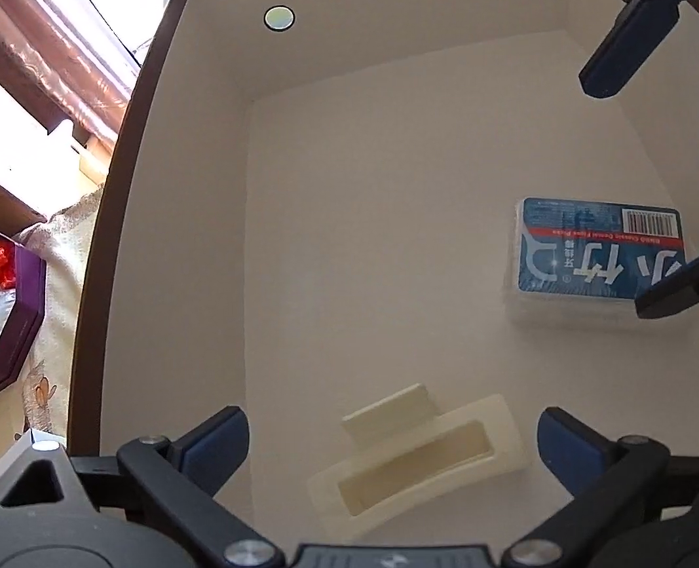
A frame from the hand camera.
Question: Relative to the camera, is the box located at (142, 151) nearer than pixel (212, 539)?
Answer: No.

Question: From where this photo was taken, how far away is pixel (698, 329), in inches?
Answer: 7 in.

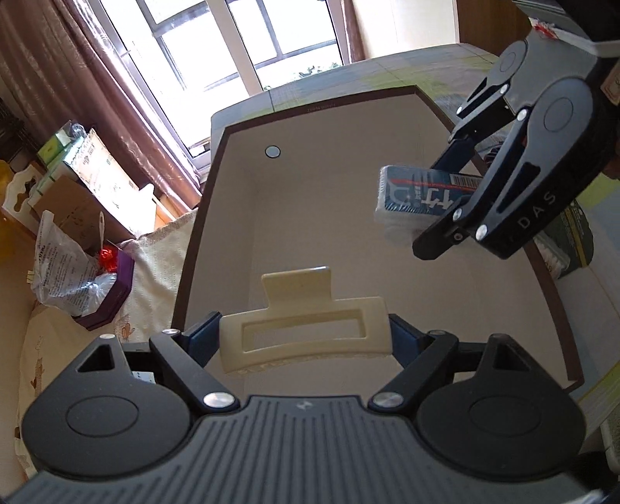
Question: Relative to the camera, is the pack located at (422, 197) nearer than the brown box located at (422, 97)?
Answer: Yes.

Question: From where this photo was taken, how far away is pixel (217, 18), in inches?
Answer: 47 in.

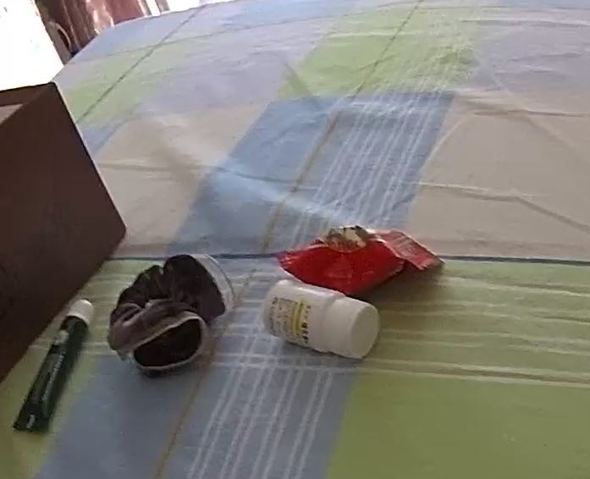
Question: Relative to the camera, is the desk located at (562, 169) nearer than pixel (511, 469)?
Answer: No.

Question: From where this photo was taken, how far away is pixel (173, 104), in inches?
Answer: 22 in.

